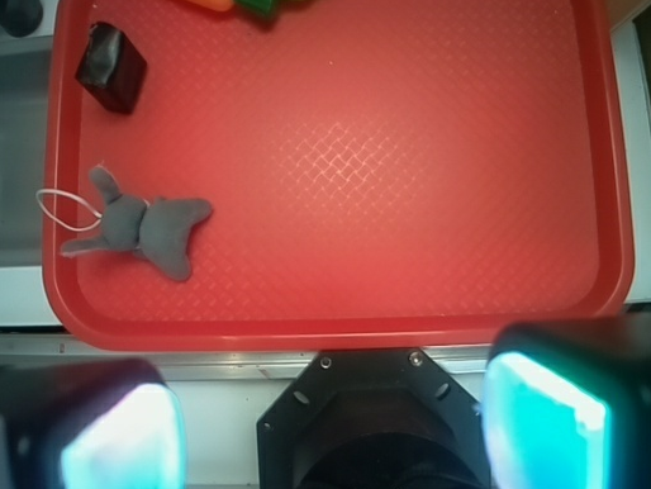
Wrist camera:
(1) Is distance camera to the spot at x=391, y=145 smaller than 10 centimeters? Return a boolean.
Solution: False
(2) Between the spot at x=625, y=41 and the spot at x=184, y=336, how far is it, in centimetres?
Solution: The distance is about 40.6 centimeters.
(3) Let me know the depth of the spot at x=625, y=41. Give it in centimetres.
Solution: About 31.1 centimeters from the camera.
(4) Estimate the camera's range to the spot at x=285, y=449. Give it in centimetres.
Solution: It's roughly 26.5 centimeters from the lens.
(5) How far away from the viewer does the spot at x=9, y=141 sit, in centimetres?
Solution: It's 30.7 centimeters away.
